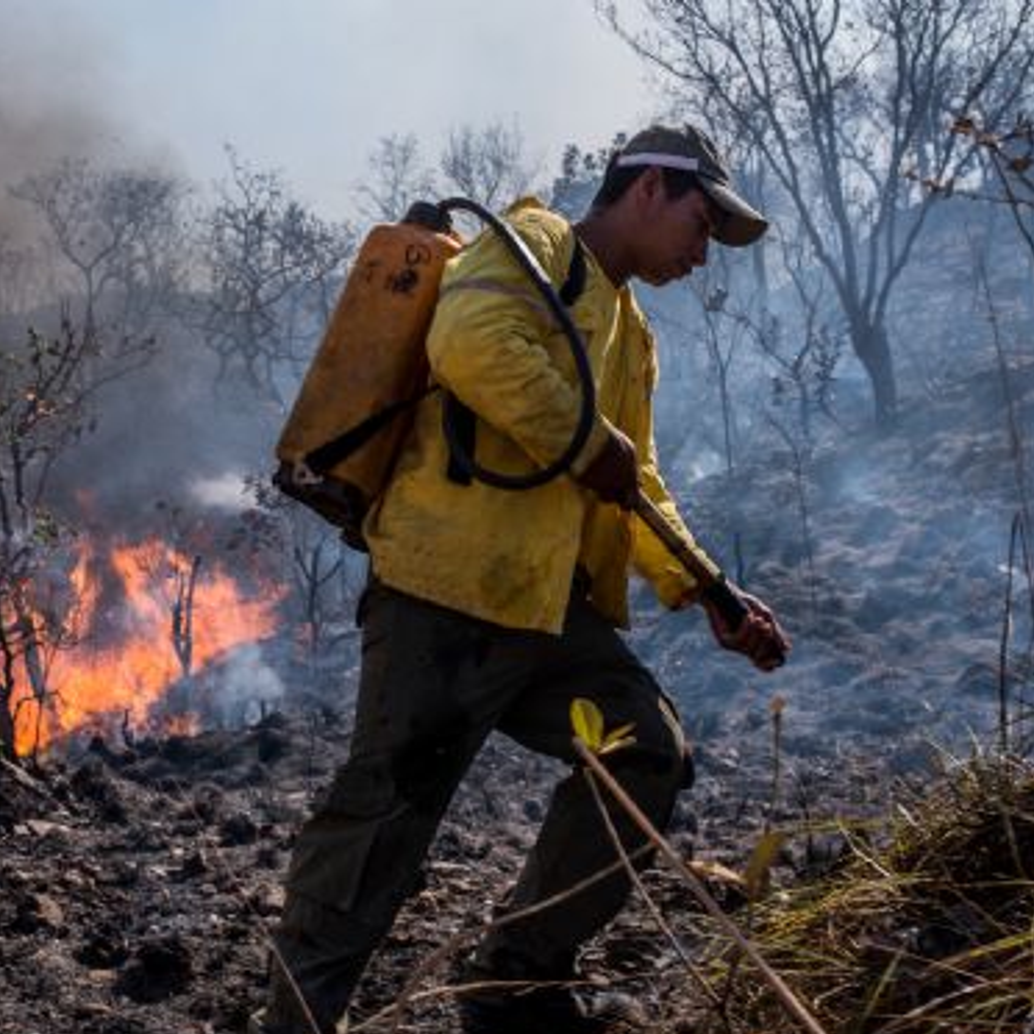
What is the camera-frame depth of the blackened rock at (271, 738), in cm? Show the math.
Edges: (271, 712), (271, 764)
Real size across the view ≈ 31.7 cm
Apparent size = 764 − 712 = 52 px
Focal length ≈ 1430 px
Distance from the camera = focal length × real size / apparent size = 1430 × 31.7 / 52 = 871.8 cm
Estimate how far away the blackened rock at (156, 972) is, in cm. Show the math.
Edges: (118, 974), (194, 974)
Real size across the view ≈ 19.0 cm
Apparent size = 194 − 118 = 76 px
Distance from the camera = focal length × real size / apparent size = 1430 × 19.0 / 76 = 357.5 cm
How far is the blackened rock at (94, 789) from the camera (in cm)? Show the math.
Edges: (81, 763), (126, 823)
Real size across the view ≈ 31.5 cm
Apparent size = √((126 − 81)² + (823 − 763)²) = 75 px
Distance from the camera = focal length × real size / apparent size = 1430 × 31.5 / 75 = 600.6 cm
